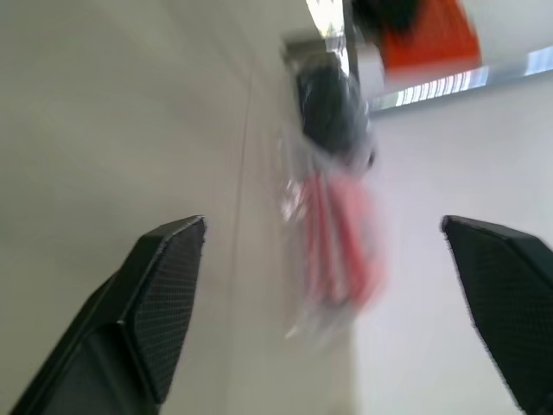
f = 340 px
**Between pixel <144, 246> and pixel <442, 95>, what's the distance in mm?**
Roughly 987 millimeters.

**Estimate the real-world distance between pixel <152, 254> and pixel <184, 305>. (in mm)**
Roughly 19 millimeters.

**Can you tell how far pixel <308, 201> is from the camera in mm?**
Roughly 442 millimeters.

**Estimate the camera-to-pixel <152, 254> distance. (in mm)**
Roughly 70 millimeters.

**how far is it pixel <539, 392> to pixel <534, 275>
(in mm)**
Roughly 22 millimeters.

